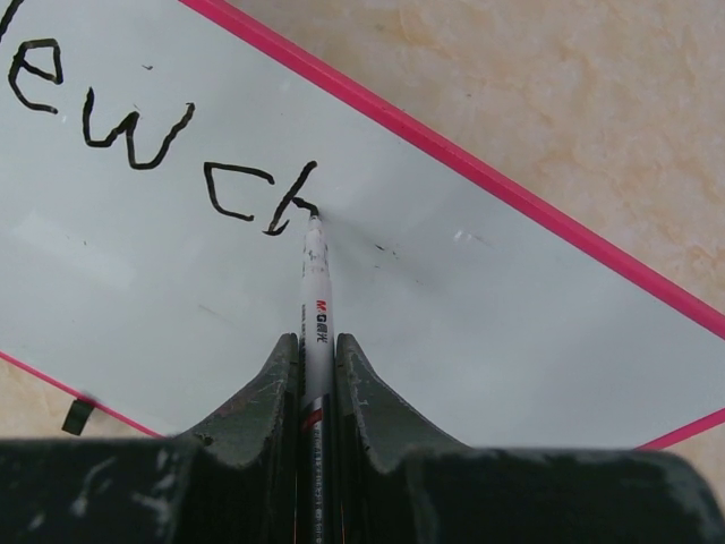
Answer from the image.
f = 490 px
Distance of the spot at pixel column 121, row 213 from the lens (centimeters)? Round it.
about 20 cm
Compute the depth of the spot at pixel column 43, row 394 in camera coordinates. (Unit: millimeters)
about 337 mm
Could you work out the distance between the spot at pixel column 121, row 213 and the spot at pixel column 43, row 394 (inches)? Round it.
about 9 in
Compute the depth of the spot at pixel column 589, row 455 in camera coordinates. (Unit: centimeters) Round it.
about 3 cm
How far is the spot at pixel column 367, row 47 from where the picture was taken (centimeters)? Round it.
about 38 cm
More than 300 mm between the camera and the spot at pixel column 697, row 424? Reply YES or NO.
NO
